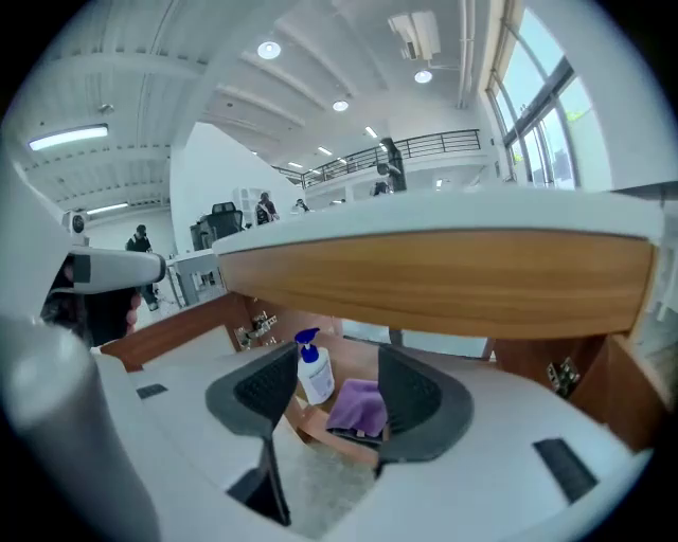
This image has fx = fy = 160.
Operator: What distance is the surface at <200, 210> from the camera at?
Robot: 2.369 metres.
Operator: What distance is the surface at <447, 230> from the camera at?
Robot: 0.081 metres.
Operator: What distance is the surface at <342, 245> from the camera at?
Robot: 0.120 metres.
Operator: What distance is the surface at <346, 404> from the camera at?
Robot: 0.239 metres.
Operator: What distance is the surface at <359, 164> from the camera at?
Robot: 6.006 metres.
